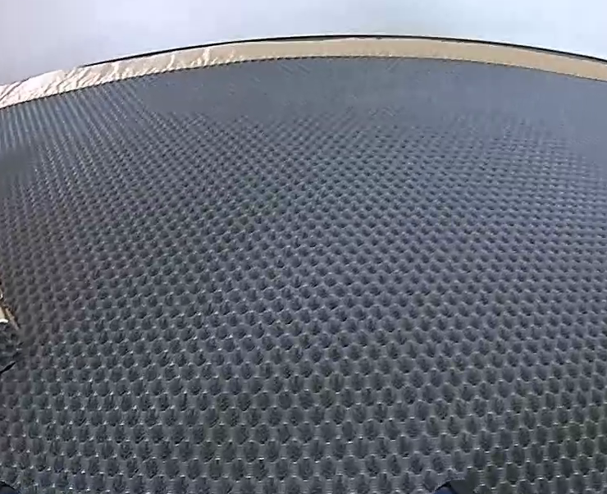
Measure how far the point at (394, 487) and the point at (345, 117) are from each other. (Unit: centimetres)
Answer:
19.8 cm
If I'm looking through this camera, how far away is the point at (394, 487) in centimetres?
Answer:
11.7 cm
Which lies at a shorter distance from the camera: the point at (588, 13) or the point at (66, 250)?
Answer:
The point at (66, 250)
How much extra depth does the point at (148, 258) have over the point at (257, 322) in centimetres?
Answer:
2.7 cm
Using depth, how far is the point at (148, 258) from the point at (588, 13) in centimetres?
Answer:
43.5 cm
